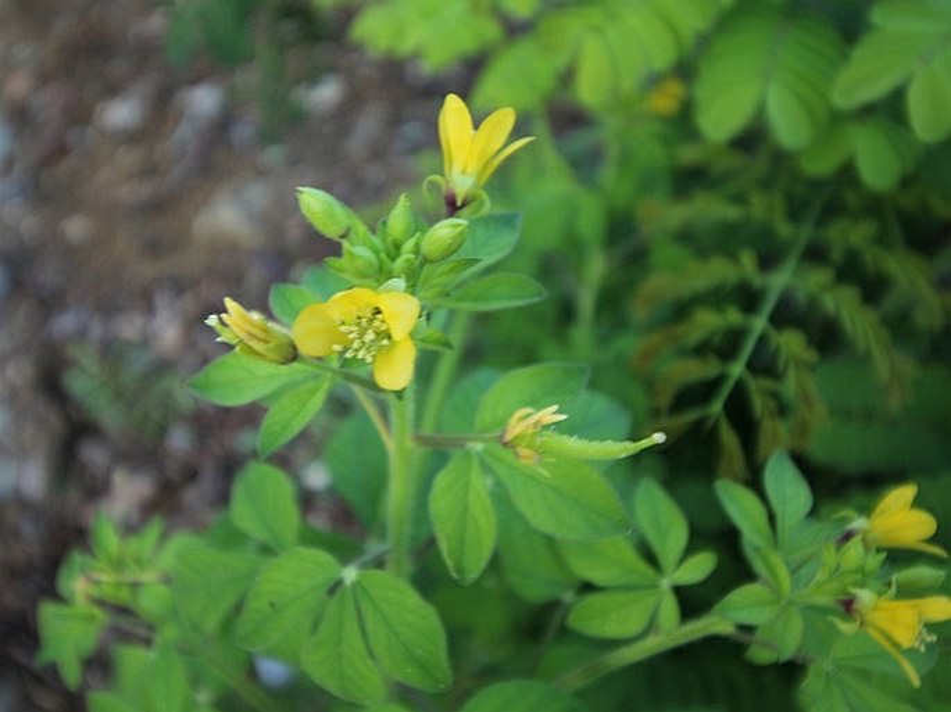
[request] Estimate depth: the green seed pod at <593, 446>.
A: 331 millimetres
B: 666 millimetres
[reply] A: 331 millimetres
[request] Guess how far the flower cluster at <382, 264> is from the lens.
A: 339 millimetres
B: 2813 millimetres
C: 1390 millimetres
D: 687 millimetres
[reply] A: 339 millimetres
[request] How far apart are the cluster of buds at <385, 243> and the flower cluster at <382, 264> in real space, point to point? (in millimetres)
[reply] 7 millimetres
[request] Please compute the straight-line distance between the green seed pod at <593, 446> and the green stem at <764, 312>.
A: 492 millimetres
B: 151 millimetres
C: 273 millimetres
D: 888 millimetres
[reply] B: 151 millimetres
[request] If I'm looking through this camera, how far away is the cluster of buds at <385, 243>?
A: 344 millimetres
B: 697 millimetres
[reply] A: 344 millimetres
[request] Give me the range from the camera to the spot at <279, 6>.
A: 630 millimetres
B: 429 millimetres
[reply] A: 630 millimetres
[request] i need the depth for the green stem at <764, 312>
A: 983 millimetres
B: 466 millimetres
[reply] B: 466 millimetres
